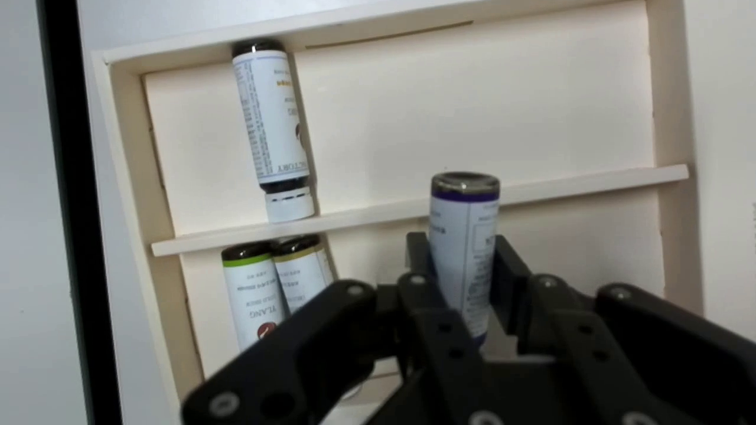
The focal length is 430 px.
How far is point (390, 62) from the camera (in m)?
0.213
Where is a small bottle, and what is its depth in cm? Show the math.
Pixel: (261, 61)
Endpoints: (256, 40), (293, 219)
Size in pixels = sqrt((293 - 256)**2 + (219 - 40)**2) = 183 px
Physical size ~ 8.1 cm
Distance from the camera = focal length * physical size / size in pixels = 430 * 8.1 / 183 = 19.0 cm
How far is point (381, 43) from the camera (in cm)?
21.2
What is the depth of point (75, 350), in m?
0.231
